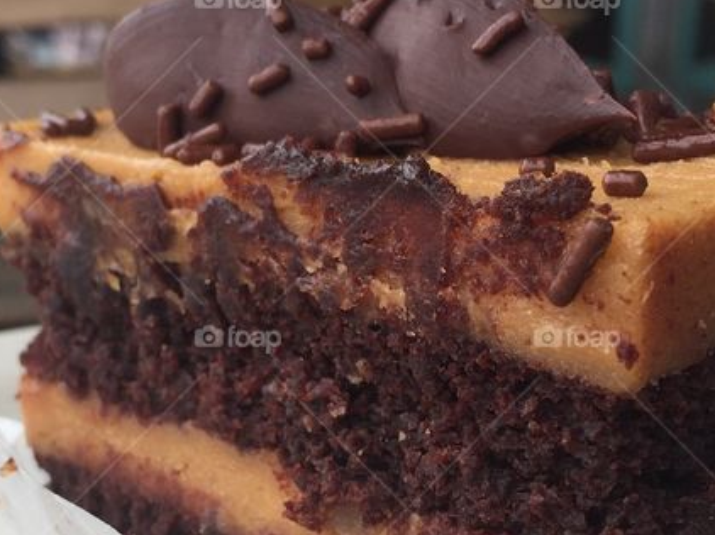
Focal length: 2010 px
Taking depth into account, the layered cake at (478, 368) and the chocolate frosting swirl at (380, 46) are 44 millimeters apart.
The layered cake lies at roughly 227 millimeters from the camera.
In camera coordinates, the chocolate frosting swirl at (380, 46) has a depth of 243 millimeters.
